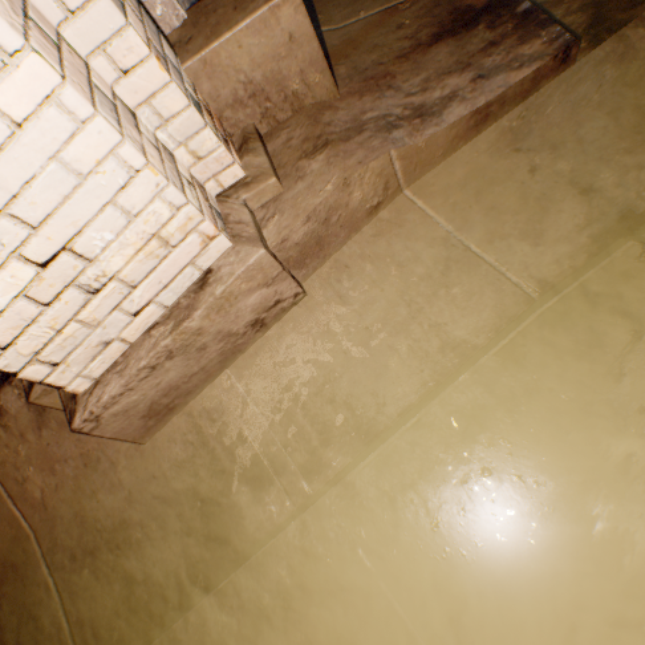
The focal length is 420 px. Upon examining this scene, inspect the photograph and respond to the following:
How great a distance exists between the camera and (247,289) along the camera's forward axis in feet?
5.42

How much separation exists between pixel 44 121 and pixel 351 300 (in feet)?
3.94

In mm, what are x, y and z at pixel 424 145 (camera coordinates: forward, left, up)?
(1757, -407, 713)

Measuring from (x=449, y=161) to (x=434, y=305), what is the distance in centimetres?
66

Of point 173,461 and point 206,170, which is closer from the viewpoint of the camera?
point 206,170

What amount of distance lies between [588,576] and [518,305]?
904mm

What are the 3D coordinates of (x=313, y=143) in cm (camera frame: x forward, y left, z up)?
(179, 4, 74)

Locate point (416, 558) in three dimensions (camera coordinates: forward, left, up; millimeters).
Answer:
(1518, -336, -852)

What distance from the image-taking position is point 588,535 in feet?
4.50

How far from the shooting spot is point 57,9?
113 centimetres

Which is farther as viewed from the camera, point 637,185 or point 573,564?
point 637,185

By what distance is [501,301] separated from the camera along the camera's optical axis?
1.63 meters

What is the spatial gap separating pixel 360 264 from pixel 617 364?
102 centimetres

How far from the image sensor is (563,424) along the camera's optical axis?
1517mm

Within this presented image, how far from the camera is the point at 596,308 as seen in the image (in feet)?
5.33

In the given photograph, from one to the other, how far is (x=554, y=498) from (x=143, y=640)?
167 cm

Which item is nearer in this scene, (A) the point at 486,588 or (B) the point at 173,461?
(A) the point at 486,588

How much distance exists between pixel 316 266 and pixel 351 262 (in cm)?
15

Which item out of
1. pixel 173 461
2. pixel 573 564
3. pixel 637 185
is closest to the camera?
pixel 573 564

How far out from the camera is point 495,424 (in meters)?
1.60

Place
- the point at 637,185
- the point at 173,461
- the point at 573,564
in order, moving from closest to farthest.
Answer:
the point at 573,564, the point at 637,185, the point at 173,461

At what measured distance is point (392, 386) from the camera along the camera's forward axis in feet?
5.44

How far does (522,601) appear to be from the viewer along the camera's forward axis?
1.36 meters
